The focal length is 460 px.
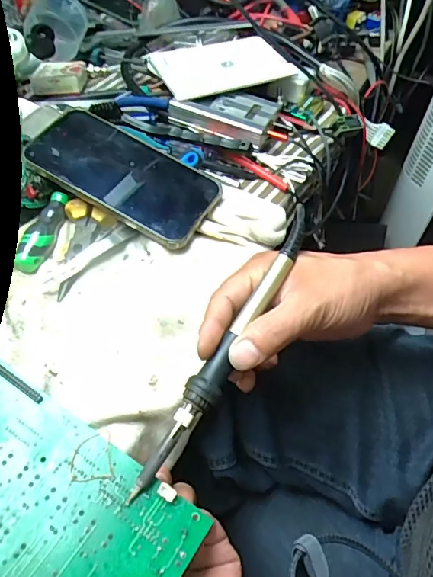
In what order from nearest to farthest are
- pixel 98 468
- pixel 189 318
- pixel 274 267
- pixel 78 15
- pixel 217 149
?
pixel 98 468 → pixel 274 267 → pixel 189 318 → pixel 217 149 → pixel 78 15

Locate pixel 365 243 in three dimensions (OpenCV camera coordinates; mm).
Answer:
(261, -79, 801)

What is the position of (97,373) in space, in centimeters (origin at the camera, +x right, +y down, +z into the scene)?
(-8.3, 5.9, 31.7)

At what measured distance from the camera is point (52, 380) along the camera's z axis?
1.021ft

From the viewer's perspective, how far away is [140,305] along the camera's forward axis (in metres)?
0.349

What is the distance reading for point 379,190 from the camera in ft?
3.527

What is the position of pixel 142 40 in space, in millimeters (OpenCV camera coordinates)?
(-87, -295, 543)

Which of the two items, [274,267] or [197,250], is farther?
[197,250]

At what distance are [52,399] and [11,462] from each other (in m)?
0.044

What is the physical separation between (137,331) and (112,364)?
0.101 feet

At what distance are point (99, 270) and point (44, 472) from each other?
0.507ft

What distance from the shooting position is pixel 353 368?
0.381m

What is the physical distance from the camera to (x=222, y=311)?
30.1 centimetres

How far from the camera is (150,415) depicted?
12.02 inches

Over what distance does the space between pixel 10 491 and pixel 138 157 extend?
10.46 inches

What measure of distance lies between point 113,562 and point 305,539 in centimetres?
12.5

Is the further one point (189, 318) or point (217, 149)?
point (217, 149)

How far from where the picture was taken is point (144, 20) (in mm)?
549

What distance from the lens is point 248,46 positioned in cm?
51.8

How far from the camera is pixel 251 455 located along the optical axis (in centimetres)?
38.7

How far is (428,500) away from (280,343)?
7.00 inches

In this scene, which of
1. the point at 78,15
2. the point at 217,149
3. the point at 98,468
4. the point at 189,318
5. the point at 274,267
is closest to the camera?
the point at 98,468

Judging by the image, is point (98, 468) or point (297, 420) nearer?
point (98, 468)
